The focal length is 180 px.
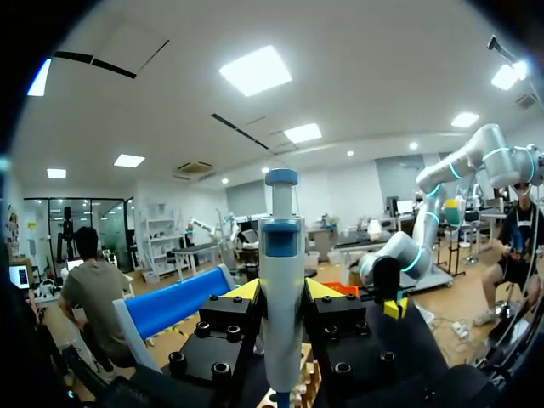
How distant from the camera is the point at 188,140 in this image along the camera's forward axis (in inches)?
103.07

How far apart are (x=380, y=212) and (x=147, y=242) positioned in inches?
250.78

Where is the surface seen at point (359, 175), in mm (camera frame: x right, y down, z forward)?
(2313, -1105, 4892)

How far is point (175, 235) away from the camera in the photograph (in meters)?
4.353

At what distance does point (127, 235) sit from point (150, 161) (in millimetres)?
2793

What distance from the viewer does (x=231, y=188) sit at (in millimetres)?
6367

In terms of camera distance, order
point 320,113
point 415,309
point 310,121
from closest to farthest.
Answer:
point 415,309
point 320,113
point 310,121

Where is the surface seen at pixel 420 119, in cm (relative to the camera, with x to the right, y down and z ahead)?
(268.2, -181.0, 235.5)

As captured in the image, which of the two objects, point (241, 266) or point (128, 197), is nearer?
point (241, 266)

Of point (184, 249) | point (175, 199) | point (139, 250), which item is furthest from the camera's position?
point (175, 199)

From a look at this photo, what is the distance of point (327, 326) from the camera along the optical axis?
0.062 meters

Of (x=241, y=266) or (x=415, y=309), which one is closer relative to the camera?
(x=415, y=309)

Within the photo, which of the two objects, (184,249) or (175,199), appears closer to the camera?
(184,249)

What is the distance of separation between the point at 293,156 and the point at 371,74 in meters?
2.808

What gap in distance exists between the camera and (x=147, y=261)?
3.527 meters

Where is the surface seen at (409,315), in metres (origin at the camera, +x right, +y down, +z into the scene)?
(0.420, 0.337, 0.409)

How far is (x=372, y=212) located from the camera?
4.807 metres

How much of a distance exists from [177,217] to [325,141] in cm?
429.6

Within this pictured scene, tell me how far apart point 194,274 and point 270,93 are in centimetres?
310.7

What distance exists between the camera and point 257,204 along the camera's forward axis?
19.797ft

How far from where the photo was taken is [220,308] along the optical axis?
69 mm

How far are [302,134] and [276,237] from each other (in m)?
3.399

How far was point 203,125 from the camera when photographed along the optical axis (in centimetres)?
230.3
